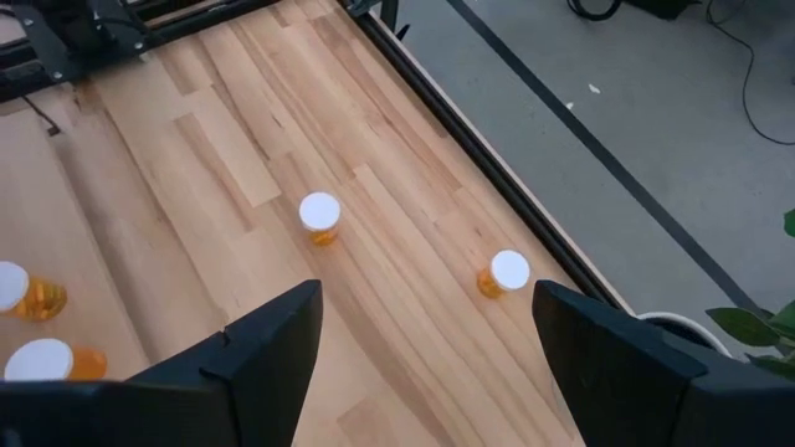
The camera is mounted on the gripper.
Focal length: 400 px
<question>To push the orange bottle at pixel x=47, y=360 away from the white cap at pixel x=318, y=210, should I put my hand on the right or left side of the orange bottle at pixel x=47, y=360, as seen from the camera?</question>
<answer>right</answer>
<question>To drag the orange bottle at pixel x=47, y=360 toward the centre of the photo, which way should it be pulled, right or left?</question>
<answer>right</answer>
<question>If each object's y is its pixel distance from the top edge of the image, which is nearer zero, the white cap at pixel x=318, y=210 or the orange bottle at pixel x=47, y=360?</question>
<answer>the white cap</answer>
